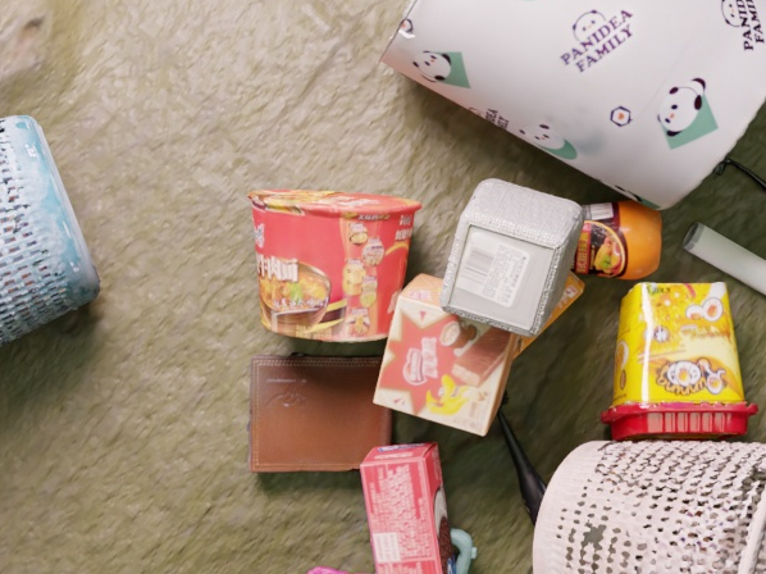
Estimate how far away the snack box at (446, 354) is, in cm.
93.5
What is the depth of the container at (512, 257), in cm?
88.5
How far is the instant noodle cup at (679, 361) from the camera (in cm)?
97.4
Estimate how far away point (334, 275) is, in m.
0.887
